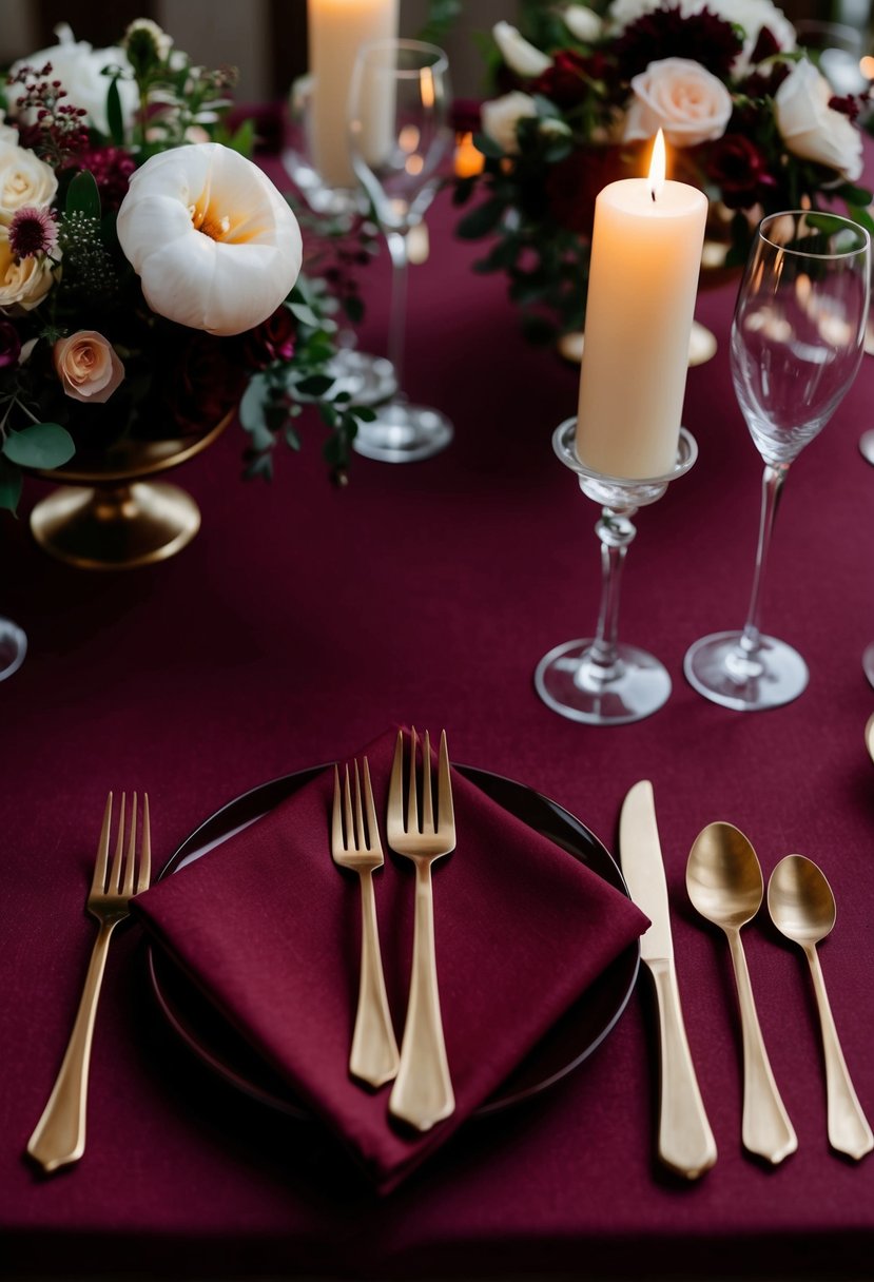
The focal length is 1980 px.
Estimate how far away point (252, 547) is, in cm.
119.9
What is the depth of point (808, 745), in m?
1.05
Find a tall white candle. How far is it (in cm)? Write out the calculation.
Location: (638, 325)
Edges: (623, 476), (659, 140)
Size in the image = √((659 − 623)² + (476 − 140)²) = 338 px
Real size ≈ 16.5 cm
Depth = focal length × real size ÷ size in the image = 1980 × 16.5 ÷ 338 = 96.7 cm
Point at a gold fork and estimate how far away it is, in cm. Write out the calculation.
Location: (424, 995)
Edges: (413, 730), (424, 1129)
Size in the image = √((424 − 413)² + (1129 − 730)²) = 399 px
Real size ≈ 16.9 cm
Depth = focal length × real size ÷ size in the image = 1980 × 16.9 ÷ 399 = 83.9 cm
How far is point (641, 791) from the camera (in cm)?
99.9
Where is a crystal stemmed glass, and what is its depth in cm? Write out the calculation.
Location: (784, 414)
Edges: (738, 706), (815, 214)
Size in the image = √((815 − 738)² + (706 − 214)²) = 498 px
Real size ≈ 25.1 cm
Depth = focal length × real size ÷ size in the image = 1980 × 25.1 ÷ 498 = 99.8 cm
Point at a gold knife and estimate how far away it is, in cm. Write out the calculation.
Location: (658, 956)
Edges: (635, 788), (693, 1176)
Size in the image = √((693 − 635)² + (1176 − 788)²) = 392 px
Real size ≈ 17.3 cm
Depth = focal length × real size ÷ size in the image = 1980 × 17.3 ÷ 392 = 87.4 cm
